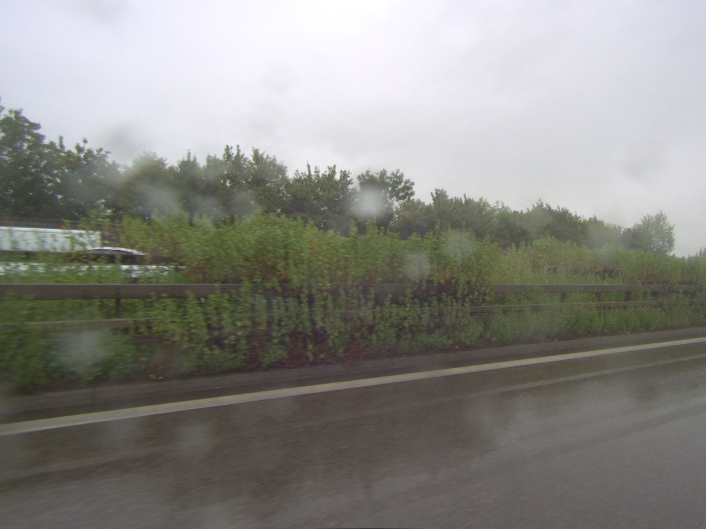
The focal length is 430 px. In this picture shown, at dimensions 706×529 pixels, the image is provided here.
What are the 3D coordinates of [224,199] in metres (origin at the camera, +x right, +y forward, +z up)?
(-7.75, 26.71, 3.78)

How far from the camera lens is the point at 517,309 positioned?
863 centimetres

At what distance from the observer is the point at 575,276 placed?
11.5 meters

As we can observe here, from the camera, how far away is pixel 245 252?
21.5 feet

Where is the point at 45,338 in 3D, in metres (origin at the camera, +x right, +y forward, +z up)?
(-3.43, 5.02, -0.79)

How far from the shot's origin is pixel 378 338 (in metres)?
6.84

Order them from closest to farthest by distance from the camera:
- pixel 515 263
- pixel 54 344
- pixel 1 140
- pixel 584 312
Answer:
pixel 54 344 < pixel 584 312 < pixel 515 263 < pixel 1 140

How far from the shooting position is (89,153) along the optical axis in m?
27.2

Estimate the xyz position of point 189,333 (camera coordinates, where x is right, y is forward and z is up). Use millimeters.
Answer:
(-2104, 5680, -852)

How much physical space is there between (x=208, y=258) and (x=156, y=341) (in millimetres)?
1399

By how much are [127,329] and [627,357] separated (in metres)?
10.9

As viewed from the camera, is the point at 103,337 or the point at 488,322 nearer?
the point at 103,337

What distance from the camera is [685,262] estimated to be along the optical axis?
41.6ft

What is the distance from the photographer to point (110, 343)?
5.30 meters

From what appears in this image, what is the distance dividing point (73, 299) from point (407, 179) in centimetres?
2803

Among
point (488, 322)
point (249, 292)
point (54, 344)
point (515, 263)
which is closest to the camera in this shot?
point (54, 344)

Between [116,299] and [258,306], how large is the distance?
1.92 metres

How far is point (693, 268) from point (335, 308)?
39.5 ft

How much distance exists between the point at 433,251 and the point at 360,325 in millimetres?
2118

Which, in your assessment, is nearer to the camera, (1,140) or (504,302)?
(504,302)

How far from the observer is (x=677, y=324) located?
459 inches

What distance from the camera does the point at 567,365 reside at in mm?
9236
